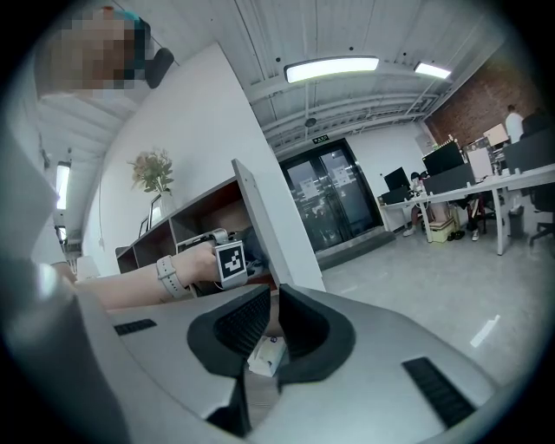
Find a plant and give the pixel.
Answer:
[151, 169]

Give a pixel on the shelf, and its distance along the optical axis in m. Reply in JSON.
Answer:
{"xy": [182, 222], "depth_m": 0.371}

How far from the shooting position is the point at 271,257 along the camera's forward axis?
0.281 m

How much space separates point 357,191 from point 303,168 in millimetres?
1430

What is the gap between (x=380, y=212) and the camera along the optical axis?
104.22 inches

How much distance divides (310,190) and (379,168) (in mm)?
1857

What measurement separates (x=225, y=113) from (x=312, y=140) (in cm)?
239.5

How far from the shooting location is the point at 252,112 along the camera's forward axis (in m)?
0.436

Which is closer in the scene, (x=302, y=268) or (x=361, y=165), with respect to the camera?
(x=302, y=268)

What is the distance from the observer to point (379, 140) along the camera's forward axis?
2569mm

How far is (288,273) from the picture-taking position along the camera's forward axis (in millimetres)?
364

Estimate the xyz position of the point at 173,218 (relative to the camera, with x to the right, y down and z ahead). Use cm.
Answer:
(-31.5, -0.4, 33.9)

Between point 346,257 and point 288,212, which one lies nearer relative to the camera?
point 288,212

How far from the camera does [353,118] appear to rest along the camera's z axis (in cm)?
233.5

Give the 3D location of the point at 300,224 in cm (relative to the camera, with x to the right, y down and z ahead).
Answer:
(7.1, 1.2, 39.7)

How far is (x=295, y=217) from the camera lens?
1.309 feet

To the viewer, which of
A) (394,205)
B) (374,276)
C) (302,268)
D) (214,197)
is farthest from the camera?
(394,205)

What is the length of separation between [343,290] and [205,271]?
2092mm

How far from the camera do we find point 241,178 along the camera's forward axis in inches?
11.36
